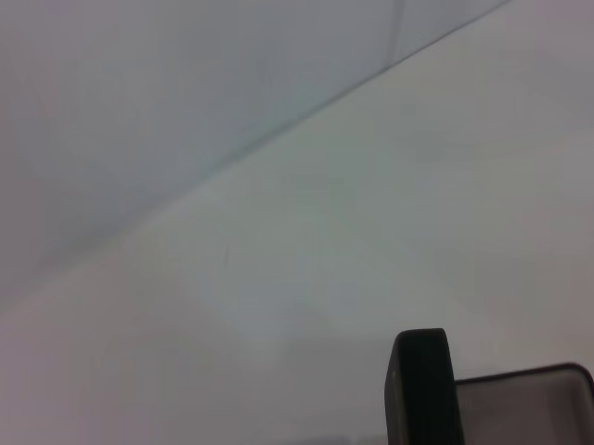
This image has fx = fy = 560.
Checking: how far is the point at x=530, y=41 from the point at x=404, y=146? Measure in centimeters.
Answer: 23.6 cm
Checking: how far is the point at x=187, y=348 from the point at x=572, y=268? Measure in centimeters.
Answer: 26.5 cm
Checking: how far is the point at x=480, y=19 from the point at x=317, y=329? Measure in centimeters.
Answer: 43.2 cm
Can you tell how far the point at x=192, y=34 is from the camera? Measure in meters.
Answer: 0.321 m
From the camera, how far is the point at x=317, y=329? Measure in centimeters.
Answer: 36.8 cm
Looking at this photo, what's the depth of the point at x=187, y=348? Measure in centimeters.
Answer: 36.5 cm
